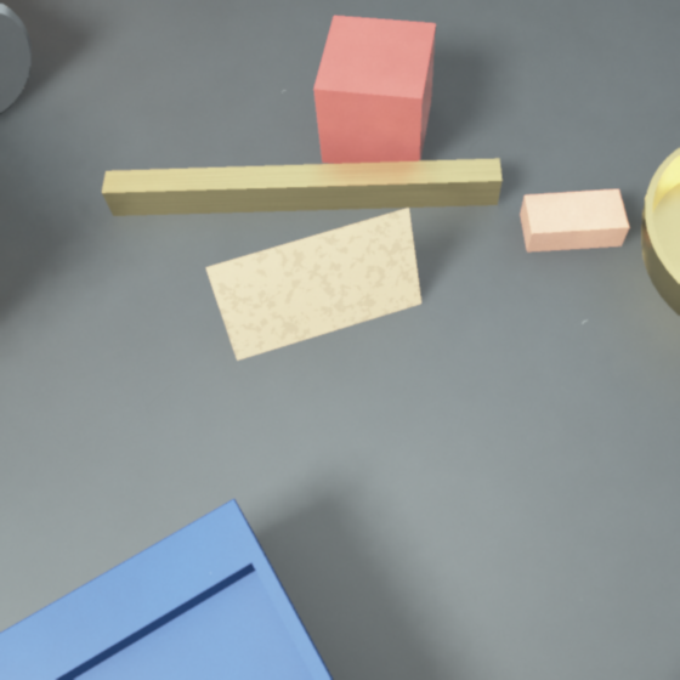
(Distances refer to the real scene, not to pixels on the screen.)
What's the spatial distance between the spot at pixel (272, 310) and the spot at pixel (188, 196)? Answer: ~82 mm
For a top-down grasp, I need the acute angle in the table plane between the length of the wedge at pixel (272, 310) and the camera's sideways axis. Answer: ~18 deg
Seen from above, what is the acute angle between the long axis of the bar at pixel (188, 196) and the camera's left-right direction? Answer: ~1 deg
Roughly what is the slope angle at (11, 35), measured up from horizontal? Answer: ~90 deg
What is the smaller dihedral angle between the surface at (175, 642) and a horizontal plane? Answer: ~0 deg
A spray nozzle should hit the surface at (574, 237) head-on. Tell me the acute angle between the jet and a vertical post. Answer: ~90 deg
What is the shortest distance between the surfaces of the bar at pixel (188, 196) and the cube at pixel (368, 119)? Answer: ~9 mm
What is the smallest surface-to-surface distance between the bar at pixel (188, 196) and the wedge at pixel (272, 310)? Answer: ~37 mm
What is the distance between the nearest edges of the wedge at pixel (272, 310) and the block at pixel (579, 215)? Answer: ~56 mm
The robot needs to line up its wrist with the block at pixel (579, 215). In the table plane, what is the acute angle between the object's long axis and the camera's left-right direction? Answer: ~2 deg
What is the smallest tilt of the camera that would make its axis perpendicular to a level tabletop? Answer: ~29 deg
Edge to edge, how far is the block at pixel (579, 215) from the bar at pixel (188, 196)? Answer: ~12 mm
